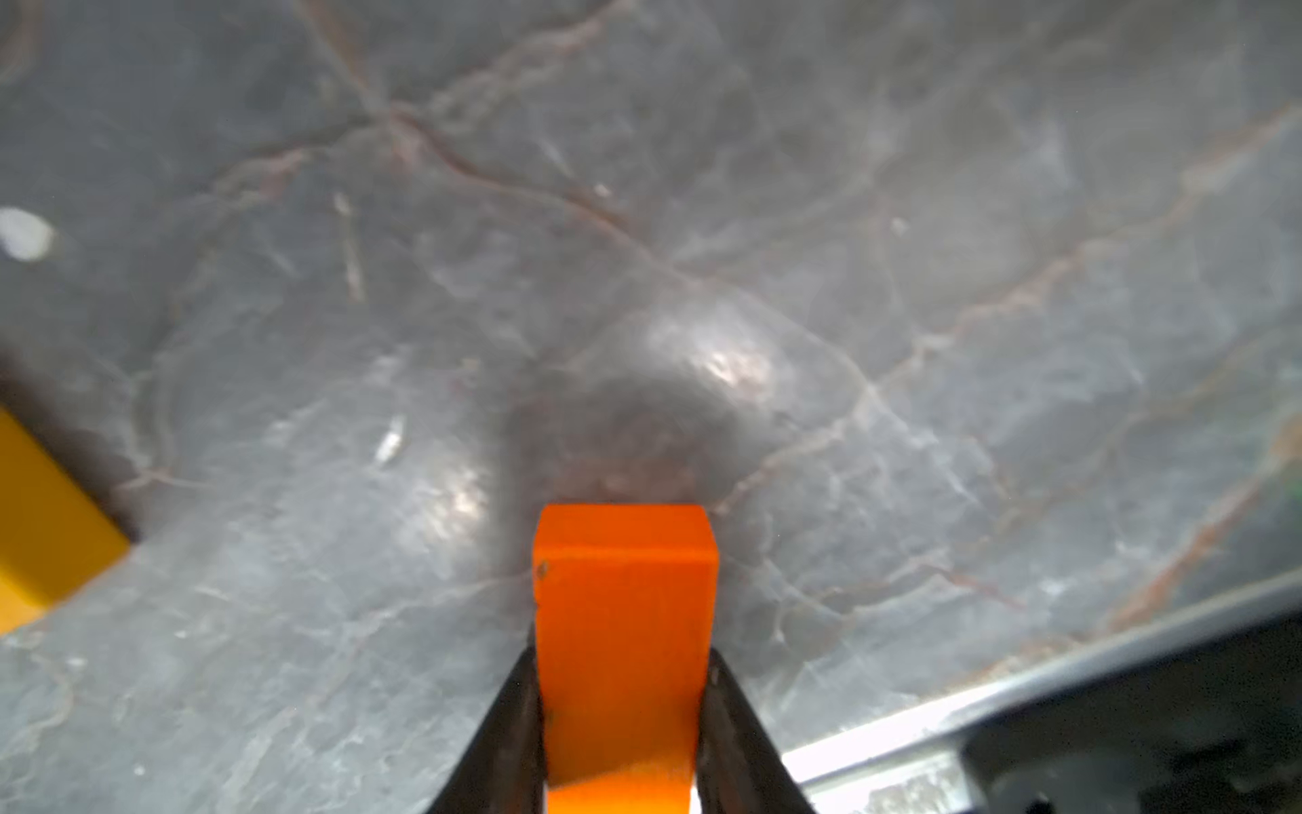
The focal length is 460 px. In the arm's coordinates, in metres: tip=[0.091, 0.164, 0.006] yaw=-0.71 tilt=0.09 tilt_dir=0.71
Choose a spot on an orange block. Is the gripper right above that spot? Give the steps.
Orange block: at (624, 599)
Where the gripper would land: (633, 668)
Offset right in the image ≈ -0.002 m
Offset up in the image ≈ 0.029 m
Image right, in the arm's axes = (cos(yaw), sin(yaw)) = (cos(-0.71), sin(-0.71)) = (0.758, -0.652)
Image up, in the arm's axes = (-sin(yaw), cos(yaw)) = (0.652, 0.758)
Move = offset right × image right + offset up × image up = -0.002 × (0.758, -0.652) + 0.029 × (0.652, 0.758) = (0.017, 0.023) m
Goal = tip + move = (0.091, 0.164) + (0.017, 0.023) = (0.108, 0.187) m
Length of the move = √(0.017² + 0.023²) = 0.029 m
Lined up (within 0.02 m)? 0.029 ≥ 0.02, so no
